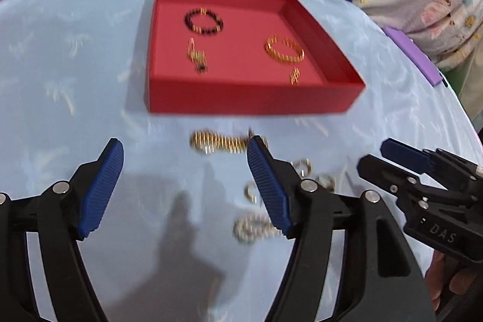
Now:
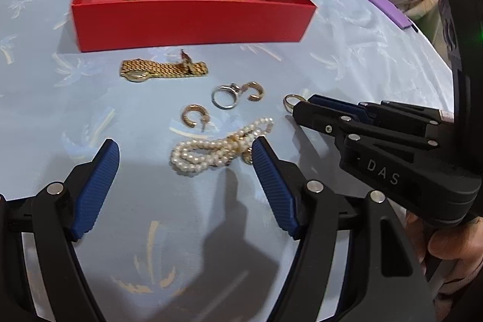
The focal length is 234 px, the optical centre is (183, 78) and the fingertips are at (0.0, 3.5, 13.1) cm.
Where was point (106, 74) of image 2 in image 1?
[176, 142]
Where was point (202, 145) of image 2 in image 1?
[260, 218]
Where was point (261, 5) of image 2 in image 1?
[316, 87]
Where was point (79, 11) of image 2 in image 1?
[158, 82]
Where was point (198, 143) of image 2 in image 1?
[257, 218]
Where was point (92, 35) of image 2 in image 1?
[163, 100]
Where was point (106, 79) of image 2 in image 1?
[177, 148]
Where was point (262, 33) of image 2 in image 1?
[314, 107]
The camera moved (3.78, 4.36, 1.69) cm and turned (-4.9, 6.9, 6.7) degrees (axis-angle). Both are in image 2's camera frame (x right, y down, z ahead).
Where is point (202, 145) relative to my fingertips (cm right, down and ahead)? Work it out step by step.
Match in image 1: (260, 218)
Lens distortion: too large to triangulate
Depth ≈ 14.0 cm
Right of the camera = (x − centre x) × depth ÷ focal length = (202 − 183) × 14.0 ÷ 234 = 1.1 cm
Down from the camera = (y − centre y) × depth ÷ focal length = (145 − 78) × 14.0 ÷ 234 = 4.0 cm
Offset = (right, down, depth) − fingertips = (1.1, 4.0, 14.0) − (0.0, 3.5, 13.1) = (1.1, 0.5, 0.9) cm
If I closed now, would that point be between the fingertips? maybe
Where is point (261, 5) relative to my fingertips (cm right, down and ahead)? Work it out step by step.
Match in image 1: (316, 87)
Lens distortion: too large to triangulate
Depth ≈ 20.0 cm
Right of the camera ≈ 7.2 cm
Down from the camera ≈ -6.8 cm
Offset = (right, down, depth) − fingertips = (7.2, -6.8, 20.0) − (0.0, 3.5, 13.1) = (7.2, -10.3, 6.9) cm
If I closed now, would that point be between the fingertips? no
